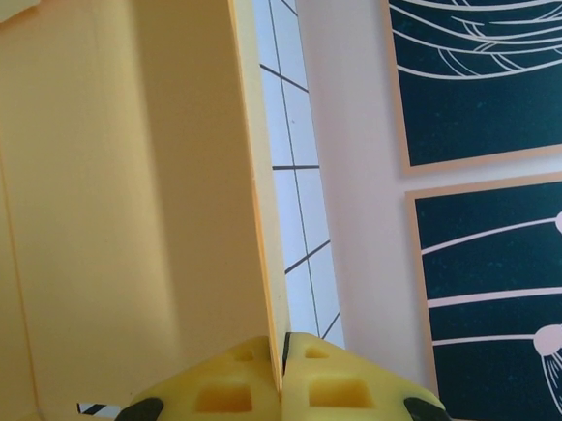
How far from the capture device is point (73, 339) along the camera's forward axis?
13.8 cm

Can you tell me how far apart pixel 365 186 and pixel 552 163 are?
0.717 ft

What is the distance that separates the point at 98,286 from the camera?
0.132 m

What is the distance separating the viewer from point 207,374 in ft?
0.229

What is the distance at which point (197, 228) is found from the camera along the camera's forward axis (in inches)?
4.63

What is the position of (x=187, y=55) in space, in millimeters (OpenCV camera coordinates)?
(-28, -47, 115)

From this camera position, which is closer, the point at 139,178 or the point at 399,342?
the point at 139,178

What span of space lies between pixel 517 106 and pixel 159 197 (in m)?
0.481

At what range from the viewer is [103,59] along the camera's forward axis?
0.408ft

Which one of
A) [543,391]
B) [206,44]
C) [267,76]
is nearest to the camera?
[206,44]

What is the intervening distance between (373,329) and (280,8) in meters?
0.438

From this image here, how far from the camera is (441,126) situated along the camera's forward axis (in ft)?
1.607

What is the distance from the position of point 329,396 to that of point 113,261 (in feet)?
0.295

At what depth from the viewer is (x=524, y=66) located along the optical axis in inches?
17.79

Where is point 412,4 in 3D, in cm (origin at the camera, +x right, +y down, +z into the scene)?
(16.7, -26.2, 48.7)

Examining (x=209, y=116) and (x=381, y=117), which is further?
(x=381, y=117)

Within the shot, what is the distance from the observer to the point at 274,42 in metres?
0.410

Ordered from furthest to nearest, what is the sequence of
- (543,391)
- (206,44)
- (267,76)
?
(543,391) > (267,76) > (206,44)

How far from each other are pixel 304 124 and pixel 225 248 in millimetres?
382

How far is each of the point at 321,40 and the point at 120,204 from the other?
476 mm

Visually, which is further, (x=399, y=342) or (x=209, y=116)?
(x=399, y=342)

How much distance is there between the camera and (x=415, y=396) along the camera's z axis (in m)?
0.062

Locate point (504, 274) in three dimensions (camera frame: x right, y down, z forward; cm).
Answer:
(28.1, 8.1, 48.2)
